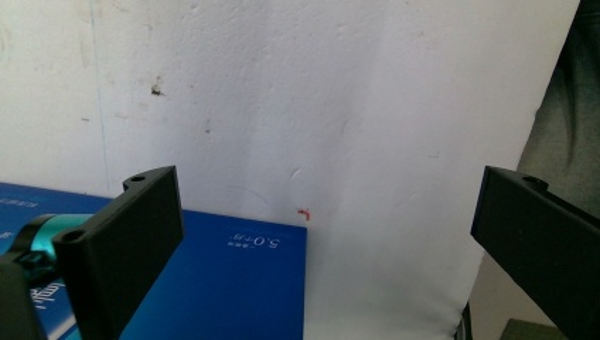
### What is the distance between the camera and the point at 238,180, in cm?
It's roughly 22.8 cm from the lens.

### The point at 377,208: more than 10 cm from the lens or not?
yep

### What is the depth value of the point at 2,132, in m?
Depth: 0.222 m.

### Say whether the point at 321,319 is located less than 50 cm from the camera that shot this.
yep

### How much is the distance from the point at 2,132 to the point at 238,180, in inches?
Looks like 6.9 in.

